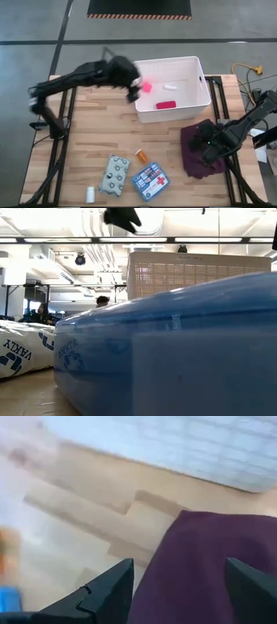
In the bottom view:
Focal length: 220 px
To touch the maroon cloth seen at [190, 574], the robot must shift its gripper 1.4 centimeters right, 5.2 centimeters down and 8.4 centimeters forward.
